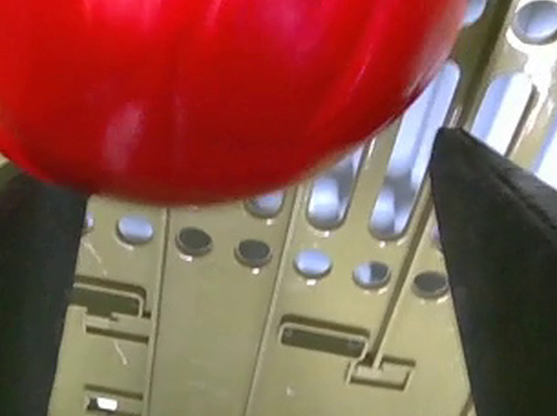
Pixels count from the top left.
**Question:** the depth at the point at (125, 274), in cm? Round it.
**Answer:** 23 centimetres.

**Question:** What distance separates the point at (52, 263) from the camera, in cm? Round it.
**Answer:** 12 centimetres.

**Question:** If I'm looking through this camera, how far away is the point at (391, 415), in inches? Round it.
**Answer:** 10 inches.

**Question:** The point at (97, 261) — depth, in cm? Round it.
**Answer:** 22 centimetres.

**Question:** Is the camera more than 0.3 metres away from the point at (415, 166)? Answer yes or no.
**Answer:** No.

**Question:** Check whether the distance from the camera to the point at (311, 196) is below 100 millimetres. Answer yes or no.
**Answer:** No.

